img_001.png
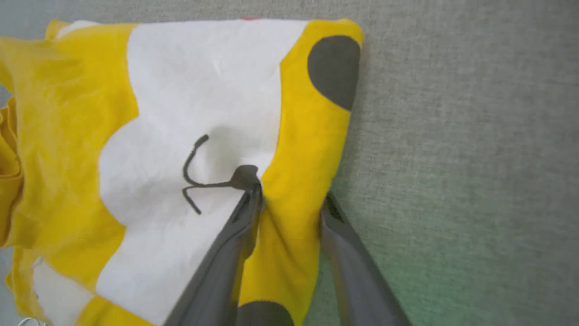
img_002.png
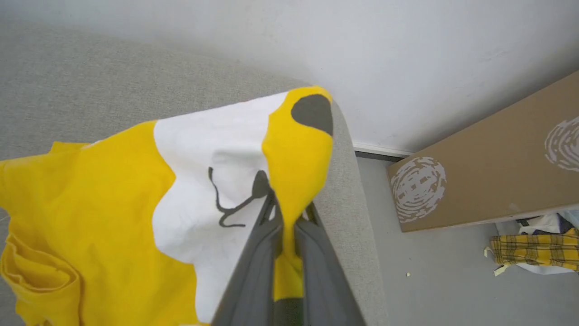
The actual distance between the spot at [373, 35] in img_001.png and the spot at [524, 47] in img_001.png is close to 0.05m.
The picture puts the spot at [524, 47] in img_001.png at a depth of 0.08m.
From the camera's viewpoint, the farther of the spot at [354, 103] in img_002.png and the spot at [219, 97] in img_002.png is the spot at [354, 103] in img_002.png.
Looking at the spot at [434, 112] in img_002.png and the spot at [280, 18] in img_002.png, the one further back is the spot at [434, 112] in img_002.png.
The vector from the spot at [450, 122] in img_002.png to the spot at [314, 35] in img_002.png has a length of 0.56m.
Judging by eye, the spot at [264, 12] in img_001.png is 0.11m from the camera.
